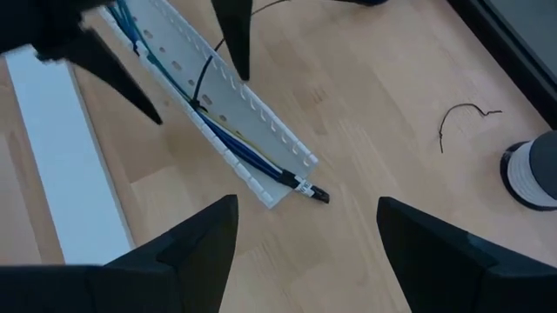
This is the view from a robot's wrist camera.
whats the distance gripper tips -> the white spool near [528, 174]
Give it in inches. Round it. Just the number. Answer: 10
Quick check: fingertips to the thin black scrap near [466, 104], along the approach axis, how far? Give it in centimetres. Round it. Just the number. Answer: 19
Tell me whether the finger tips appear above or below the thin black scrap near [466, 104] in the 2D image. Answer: below
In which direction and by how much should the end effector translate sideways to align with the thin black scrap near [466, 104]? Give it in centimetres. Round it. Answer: 18 right
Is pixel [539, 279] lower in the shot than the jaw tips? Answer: yes
